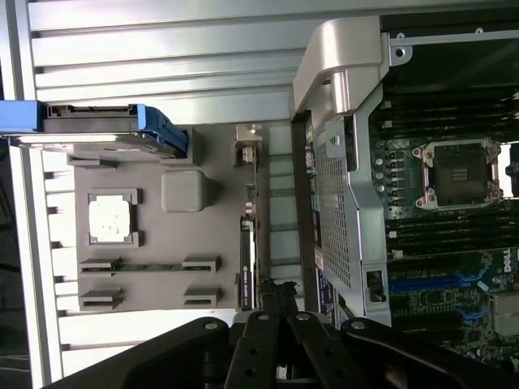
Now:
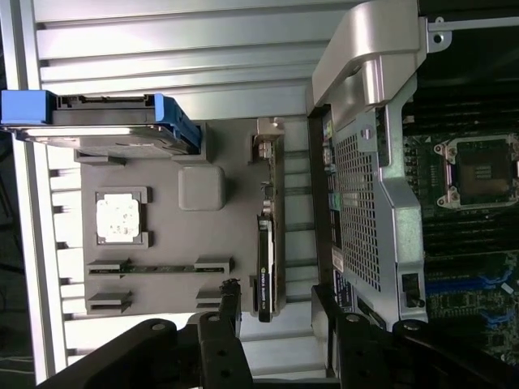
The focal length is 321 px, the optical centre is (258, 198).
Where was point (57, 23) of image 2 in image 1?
[53, 31]
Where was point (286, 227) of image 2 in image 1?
[271, 227]
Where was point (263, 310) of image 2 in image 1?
[246, 306]
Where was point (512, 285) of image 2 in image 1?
[487, 283]
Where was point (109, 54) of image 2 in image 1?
[101, 61]
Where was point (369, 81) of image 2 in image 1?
[337, 92]
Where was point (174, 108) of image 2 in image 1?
[157, 116]
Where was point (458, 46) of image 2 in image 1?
[424, 57]
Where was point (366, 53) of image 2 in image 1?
[332, 66]
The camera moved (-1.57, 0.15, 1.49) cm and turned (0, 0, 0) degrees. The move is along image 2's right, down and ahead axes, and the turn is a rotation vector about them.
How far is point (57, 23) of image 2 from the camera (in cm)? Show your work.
Same point in image 1: (53, 31)
Lens distortion: small
Corrected for the turn = (53, 31) rotated by (0, 0, 0) degrees = (53, 31)
Disparity in y = 31 - 23 = 8 px, too small to triangulate
Depth by eye ≈ 34.6 cm
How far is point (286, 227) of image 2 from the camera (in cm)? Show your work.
Same point in image 1: (271, 227)
Lens distortion: small
Corrected for the turn = (271, 227) rotated by (0, 0, 0) degrees = (271, 227)
Disparity in x = 271 - 286 = -15 px
Pixels from centre = 271 - 258 = 13 px
Depth = (focal length · move right - pixels from centre · move ahead) / disparity = (321 · (-1.57) - 13 · 1.49) / (-15) = (-503.97 - 19.37) / (-15) = -523.34 / (-15) = 34.9 cm
